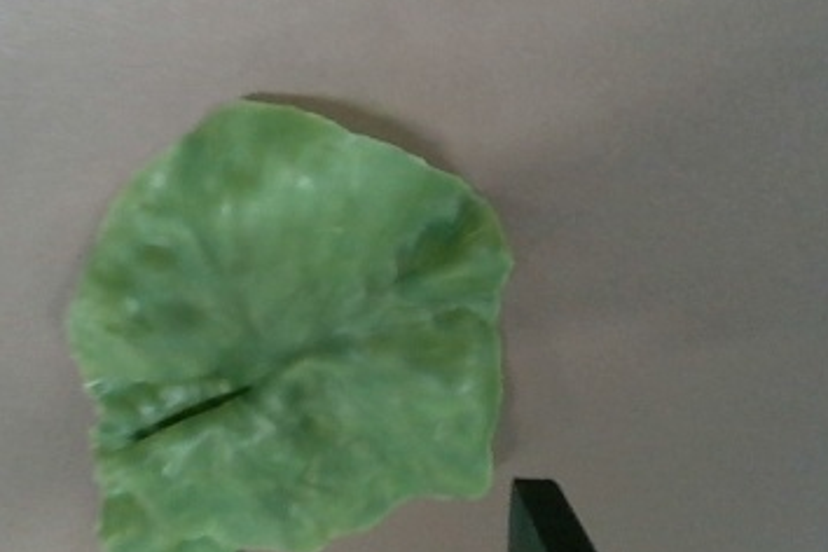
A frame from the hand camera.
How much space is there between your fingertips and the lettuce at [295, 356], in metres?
0.051 metres

